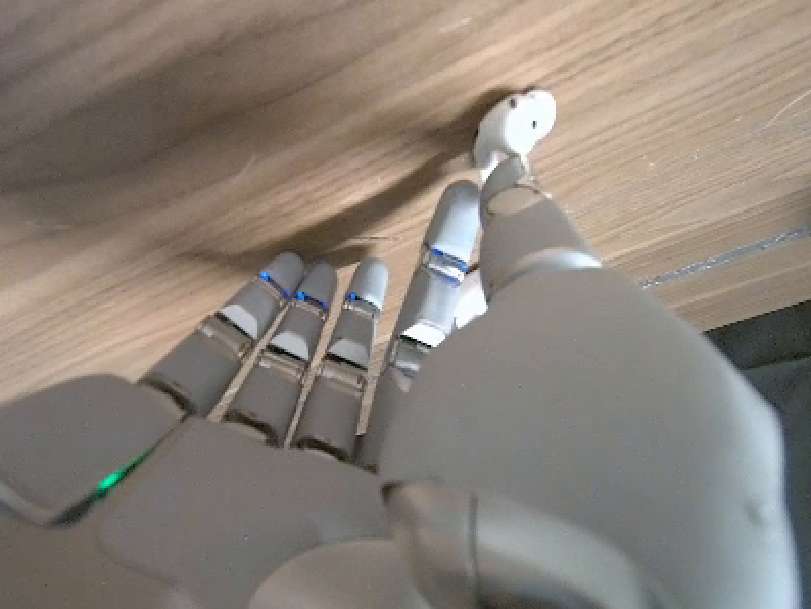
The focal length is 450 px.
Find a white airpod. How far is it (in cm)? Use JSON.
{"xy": [511, 125], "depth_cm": 13.2}
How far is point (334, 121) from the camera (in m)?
0.132
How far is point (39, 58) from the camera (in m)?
0.101
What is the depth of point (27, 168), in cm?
12.5
